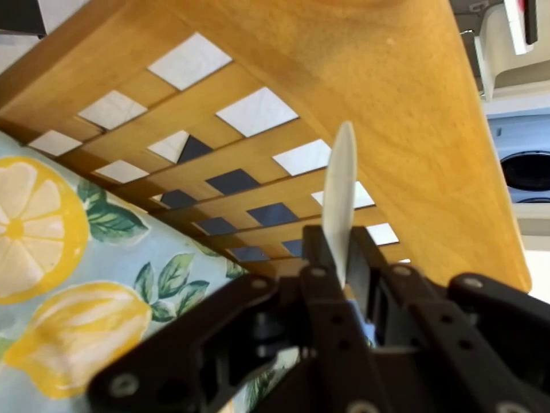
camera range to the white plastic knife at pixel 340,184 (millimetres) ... 163
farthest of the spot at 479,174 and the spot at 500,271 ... spot at 500,271
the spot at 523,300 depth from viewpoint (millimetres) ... 115
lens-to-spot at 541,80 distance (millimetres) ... 3023
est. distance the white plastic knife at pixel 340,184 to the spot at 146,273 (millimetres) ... 183
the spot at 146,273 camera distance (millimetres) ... 294
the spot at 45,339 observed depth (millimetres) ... 237
